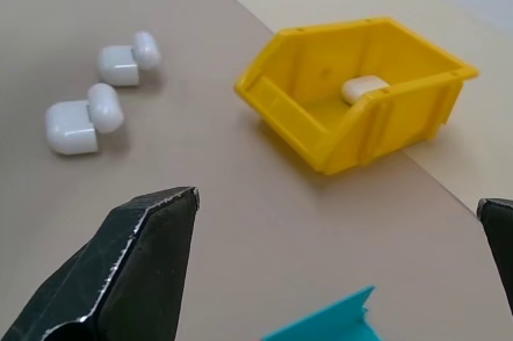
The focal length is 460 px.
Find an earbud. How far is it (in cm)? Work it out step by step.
Position in the image: (121, 62)
Opposite edges: (100, 75), (158, 49)
Apparent span = sqrt((158 - 100)**2 + (75 - 49)**2) = 64 px
Actual span ~ 5.4 cm
Distance = focal length * actual span / apparent span = 460 * 5.4 / 64 = 38.8 cm
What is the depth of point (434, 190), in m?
0.372
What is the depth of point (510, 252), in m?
0.088
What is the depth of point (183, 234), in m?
0.091
